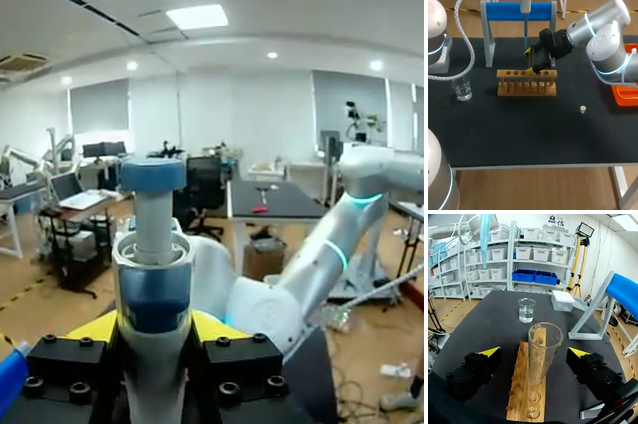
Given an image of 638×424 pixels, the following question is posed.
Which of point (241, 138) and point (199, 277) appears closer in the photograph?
point (199, 277)

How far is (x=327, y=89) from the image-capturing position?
4640 mm

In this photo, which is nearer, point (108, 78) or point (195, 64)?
point (195, 64)

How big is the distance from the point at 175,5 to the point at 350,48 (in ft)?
8.14

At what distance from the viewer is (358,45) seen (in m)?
2.90

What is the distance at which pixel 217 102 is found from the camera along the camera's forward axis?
4.95 meters

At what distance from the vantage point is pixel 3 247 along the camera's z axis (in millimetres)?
2824

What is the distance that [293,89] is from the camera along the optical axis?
4.72 m

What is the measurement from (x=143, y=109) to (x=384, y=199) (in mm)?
5435

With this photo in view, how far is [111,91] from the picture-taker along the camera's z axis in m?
5.20

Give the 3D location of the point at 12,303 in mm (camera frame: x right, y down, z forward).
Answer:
(-1654, 813, 1807)

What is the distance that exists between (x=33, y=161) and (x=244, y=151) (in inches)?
148.20

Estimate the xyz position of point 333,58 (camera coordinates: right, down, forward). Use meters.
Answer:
(2.098, -2.402, 3.657)

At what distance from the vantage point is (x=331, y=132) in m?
4.86

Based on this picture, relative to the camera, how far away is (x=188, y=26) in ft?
8.94

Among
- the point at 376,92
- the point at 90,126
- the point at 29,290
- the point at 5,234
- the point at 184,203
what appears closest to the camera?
the point at 29,290

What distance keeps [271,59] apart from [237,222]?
3.53 m

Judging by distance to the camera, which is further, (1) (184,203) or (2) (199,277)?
(1) (184,203)

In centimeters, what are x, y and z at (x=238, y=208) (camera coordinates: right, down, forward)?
(19.2, -2.2, 197.1)

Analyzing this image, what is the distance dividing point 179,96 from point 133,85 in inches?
41.66

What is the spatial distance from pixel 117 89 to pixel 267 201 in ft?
15.00

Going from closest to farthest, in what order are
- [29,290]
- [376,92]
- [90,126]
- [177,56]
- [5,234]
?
[29,290] → [5,234] → [177,56] → [376,92] → [90,126]

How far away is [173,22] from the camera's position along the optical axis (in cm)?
266.2
